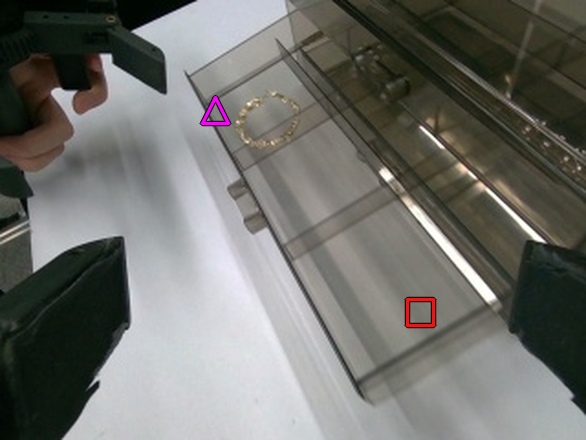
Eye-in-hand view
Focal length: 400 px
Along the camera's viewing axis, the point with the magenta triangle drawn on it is 33.0 cm out.
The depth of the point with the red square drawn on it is 21.2 cm.
